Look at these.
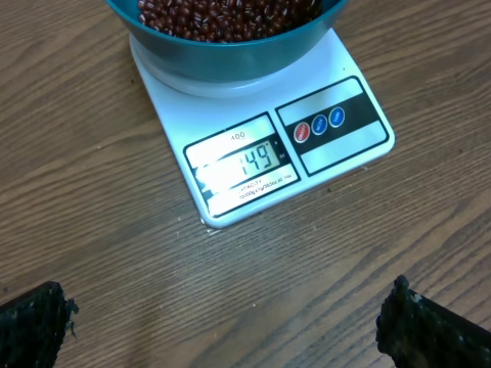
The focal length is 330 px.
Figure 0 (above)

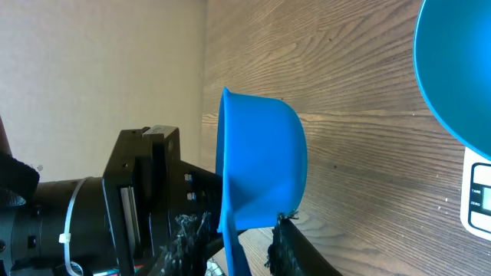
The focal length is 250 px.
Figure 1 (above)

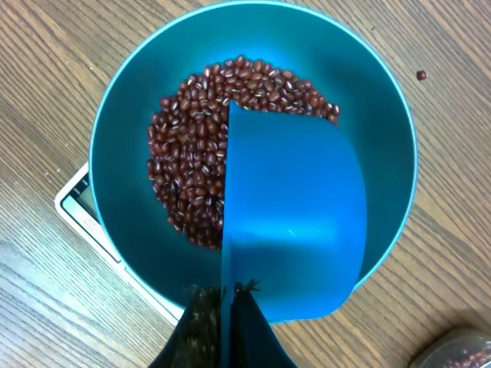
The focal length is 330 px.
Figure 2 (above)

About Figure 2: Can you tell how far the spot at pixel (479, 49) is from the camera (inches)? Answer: 10.2
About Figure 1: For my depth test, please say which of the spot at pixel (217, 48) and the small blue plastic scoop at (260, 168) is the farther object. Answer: spot at pixel (217, 48)
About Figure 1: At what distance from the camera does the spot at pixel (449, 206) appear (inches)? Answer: 9.1
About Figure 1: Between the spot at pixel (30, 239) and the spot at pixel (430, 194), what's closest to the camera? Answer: spot at pixel (30, 239)
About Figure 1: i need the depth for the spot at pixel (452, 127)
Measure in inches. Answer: 5.8
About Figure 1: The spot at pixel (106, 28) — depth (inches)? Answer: 26.2
